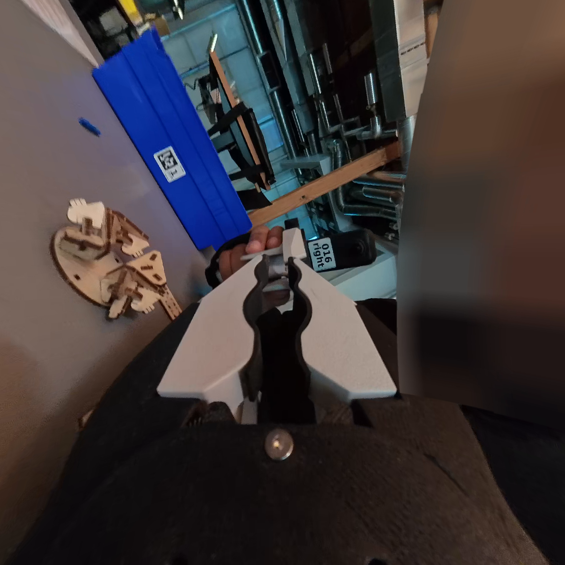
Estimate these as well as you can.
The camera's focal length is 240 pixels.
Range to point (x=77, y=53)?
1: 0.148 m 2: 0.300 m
2
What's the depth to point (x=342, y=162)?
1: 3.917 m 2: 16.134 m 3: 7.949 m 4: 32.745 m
1
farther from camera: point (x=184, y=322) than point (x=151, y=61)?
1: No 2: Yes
1
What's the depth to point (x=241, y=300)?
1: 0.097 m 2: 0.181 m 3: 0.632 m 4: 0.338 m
1
